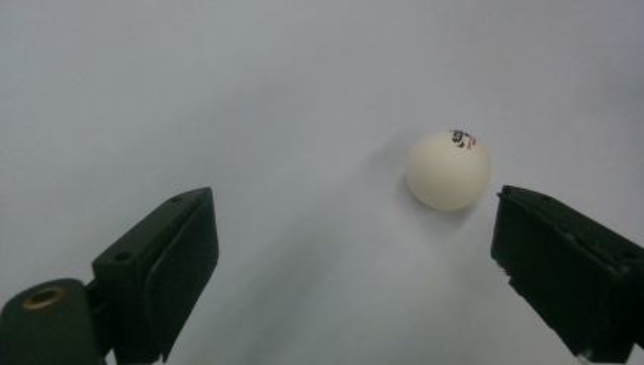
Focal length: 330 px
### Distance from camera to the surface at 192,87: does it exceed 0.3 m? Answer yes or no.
No.

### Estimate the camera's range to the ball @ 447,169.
0.146 m.

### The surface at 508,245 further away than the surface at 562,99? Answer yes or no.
No.

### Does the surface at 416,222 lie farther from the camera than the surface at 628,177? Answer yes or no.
No.

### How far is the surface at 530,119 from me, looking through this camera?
0.218 m.

